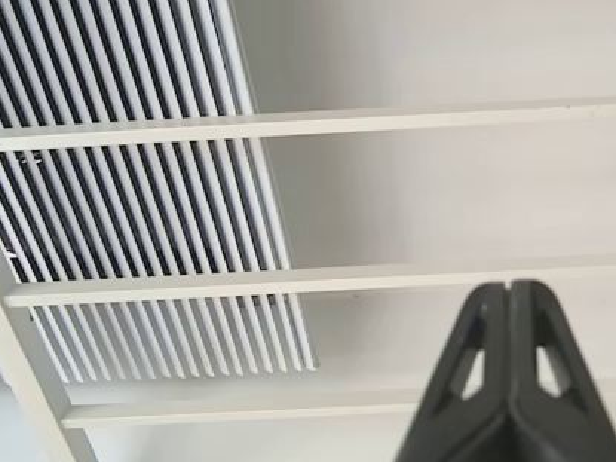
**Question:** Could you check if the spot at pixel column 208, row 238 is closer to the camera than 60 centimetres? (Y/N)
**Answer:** N

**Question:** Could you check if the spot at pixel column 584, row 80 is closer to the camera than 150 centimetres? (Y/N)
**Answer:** Y

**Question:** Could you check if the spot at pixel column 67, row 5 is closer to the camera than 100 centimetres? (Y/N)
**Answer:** Y

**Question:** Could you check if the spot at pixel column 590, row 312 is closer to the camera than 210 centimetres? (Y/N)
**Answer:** Y

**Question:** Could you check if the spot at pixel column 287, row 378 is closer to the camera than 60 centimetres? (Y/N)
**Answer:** N

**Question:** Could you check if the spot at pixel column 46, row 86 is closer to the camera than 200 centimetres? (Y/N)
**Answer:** Y

